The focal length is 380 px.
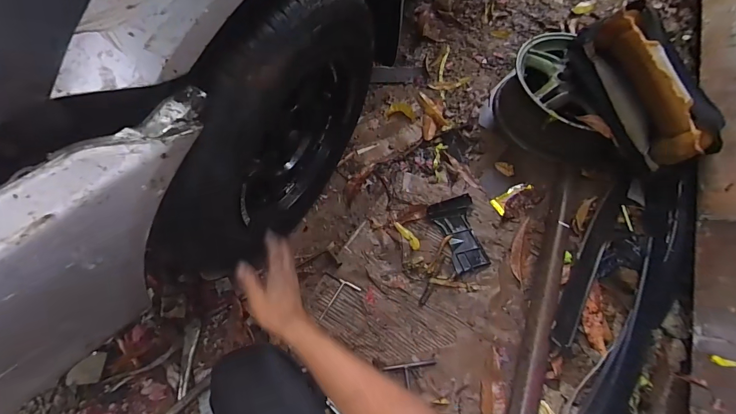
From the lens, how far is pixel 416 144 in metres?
1.26

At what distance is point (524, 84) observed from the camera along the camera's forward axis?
3.989ft

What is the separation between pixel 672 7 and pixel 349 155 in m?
2.12

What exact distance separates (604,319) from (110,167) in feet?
3.71

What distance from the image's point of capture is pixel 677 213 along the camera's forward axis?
1190 millimetres

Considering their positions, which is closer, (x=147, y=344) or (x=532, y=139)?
(x=147, y=344)

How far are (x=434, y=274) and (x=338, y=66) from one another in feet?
1.91

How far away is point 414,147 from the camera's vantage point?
1.25 m

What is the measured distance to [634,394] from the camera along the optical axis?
3.072ft

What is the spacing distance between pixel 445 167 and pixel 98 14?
3.369 ft

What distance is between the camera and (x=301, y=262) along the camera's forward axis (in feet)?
3.38

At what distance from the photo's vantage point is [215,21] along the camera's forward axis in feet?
1.26

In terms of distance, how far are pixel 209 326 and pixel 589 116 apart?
1.26 m

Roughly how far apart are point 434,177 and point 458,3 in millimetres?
986

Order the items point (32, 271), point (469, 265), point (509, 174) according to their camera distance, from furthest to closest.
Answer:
point (509, 174) → point (469, 265) → point (32, 271)

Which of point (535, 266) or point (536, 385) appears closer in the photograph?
point (536, 385)

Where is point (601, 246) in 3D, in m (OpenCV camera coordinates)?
(0.676, 0.115, 1.090)

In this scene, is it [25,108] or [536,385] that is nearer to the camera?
[25,108]

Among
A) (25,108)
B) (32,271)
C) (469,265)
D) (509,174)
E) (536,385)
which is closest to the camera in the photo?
(25,108)

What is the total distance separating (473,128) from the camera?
4.378 feet

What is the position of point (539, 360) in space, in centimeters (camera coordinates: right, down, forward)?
(39.5, 35.4, 87.0)

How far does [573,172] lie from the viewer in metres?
1.27

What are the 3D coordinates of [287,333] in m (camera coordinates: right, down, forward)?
(-0.114, 0.179, 0.532)
